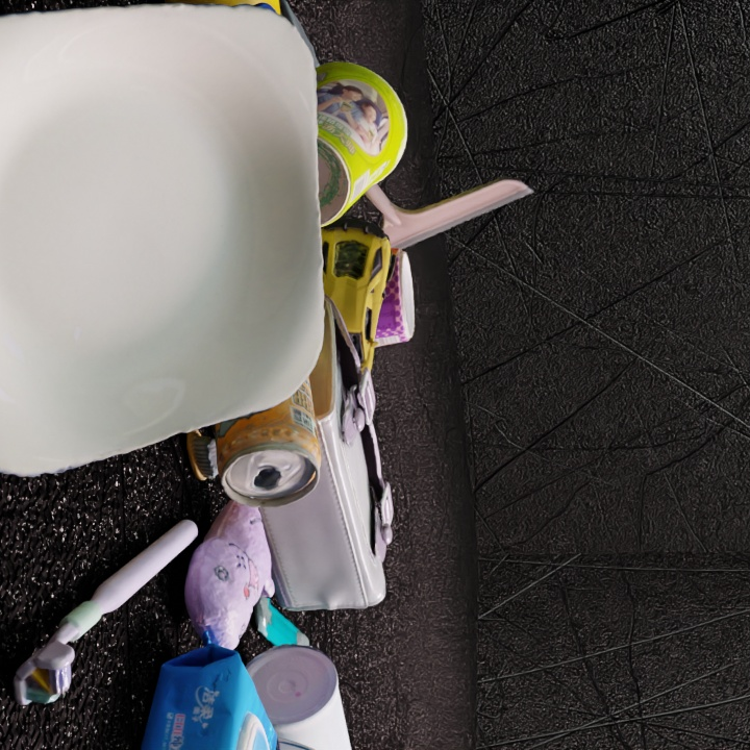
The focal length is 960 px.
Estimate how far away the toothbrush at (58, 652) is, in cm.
44.6
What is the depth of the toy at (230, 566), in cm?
56.1
